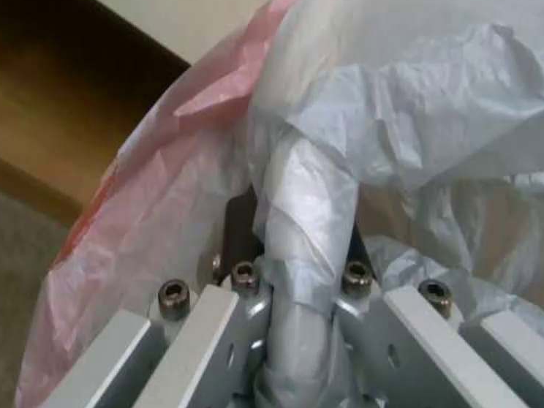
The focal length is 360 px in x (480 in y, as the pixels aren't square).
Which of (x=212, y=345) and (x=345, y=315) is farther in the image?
(x=345, y=315)

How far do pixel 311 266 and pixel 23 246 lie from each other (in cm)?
46.0

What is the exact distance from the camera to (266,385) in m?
0.099

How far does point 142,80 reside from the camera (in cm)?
58.0

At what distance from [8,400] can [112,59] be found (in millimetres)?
387

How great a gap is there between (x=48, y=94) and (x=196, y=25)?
0.299 m

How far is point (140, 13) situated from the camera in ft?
0.937

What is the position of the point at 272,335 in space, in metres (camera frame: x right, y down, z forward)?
(0.000, 0.027, 0.099)

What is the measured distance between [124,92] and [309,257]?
20.74 inches

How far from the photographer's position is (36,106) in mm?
446

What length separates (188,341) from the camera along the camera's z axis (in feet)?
0.253

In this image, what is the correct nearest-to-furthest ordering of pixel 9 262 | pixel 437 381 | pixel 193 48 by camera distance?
pixel 437 381
pixel 193 48
pixel 9 262

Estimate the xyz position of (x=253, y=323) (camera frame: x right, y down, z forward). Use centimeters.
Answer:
(-0.5, 2.4, 9.8)

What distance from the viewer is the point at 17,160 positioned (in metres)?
0.406

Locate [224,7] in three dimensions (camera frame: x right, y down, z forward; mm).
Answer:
(-38, -118, 280)

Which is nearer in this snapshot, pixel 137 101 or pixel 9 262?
pixel 9 262

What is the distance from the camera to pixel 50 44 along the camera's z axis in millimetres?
498

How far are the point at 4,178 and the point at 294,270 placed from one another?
0.471 m

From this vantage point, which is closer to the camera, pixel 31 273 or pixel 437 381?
pixel 437 381

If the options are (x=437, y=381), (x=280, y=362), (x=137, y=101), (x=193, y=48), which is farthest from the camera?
(x=137, y=101)

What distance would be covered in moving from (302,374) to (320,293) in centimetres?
1.6

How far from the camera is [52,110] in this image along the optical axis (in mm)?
458

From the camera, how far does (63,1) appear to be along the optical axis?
548 mm
